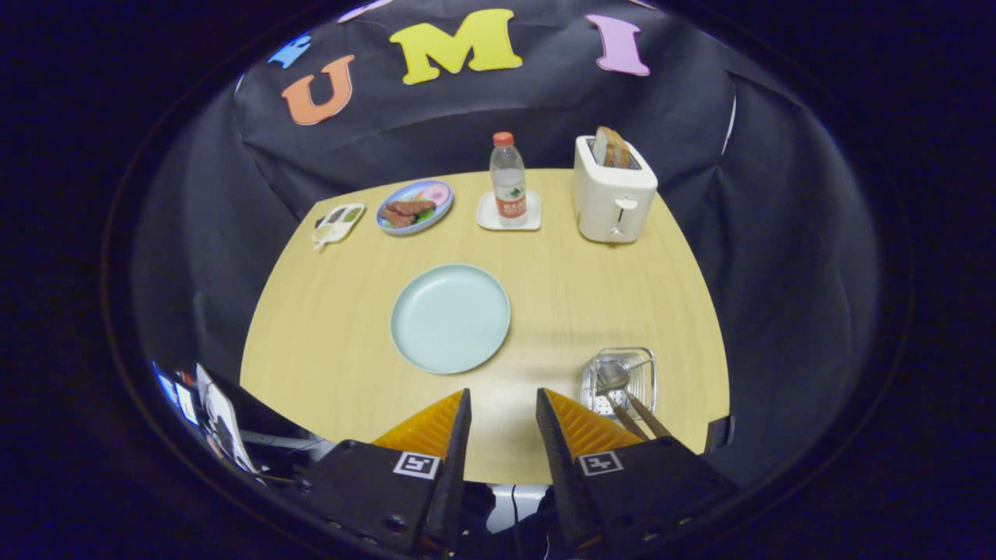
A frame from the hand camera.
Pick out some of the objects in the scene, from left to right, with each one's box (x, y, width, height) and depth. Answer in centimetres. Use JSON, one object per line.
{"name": "blue oval plate", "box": [376, 180, 78, 56], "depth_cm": 61.1}
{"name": "brown meat", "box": [387, 200, 49, 16], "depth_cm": 56.1}
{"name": "light blue plate", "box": [390, 264, 120, 110], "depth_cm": 41.9}
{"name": "white square plate", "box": [476, 190, 65, 40], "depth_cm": 55.6}
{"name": "plastic bottle", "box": [489, 131, 37, 96], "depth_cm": 38.2}
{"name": "white toaster", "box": [573, 135, 85, 108], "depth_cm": 37.8}
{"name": "metal tongs", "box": [594, 359, 78, 81], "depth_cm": 32.4}

